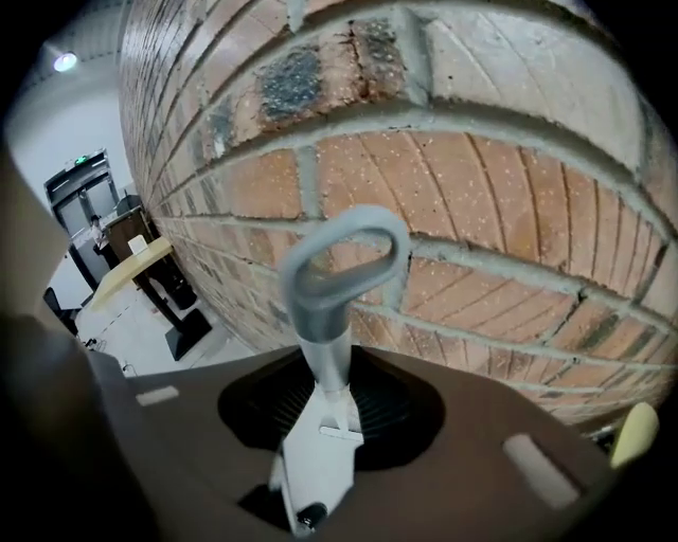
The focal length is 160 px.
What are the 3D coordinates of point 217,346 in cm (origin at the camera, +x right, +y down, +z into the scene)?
(-102.7, 66.9, 110.0)

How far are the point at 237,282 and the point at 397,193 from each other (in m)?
0.287

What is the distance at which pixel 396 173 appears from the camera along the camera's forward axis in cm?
6.4

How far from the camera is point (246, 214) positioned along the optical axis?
0.137 m

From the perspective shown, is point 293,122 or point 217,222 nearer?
point 293,122

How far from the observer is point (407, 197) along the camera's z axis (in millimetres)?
68

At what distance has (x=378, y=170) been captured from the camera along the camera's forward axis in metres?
0.068

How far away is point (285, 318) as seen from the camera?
0.744ft

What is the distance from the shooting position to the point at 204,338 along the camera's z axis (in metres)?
1.097

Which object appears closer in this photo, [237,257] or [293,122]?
[293,122]

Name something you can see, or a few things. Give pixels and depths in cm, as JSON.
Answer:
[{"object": "brick wall", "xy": [477, 180], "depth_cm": 4.9}]

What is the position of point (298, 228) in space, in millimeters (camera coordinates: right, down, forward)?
(-29, -30, 114)

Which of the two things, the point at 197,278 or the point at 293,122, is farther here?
the point at 197,278

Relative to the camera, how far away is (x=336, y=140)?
0.068 meters

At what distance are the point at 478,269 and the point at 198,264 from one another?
23.50 inches

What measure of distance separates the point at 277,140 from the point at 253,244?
108 millimetres

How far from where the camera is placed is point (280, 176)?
9.6 cm

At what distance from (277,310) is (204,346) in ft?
4.933
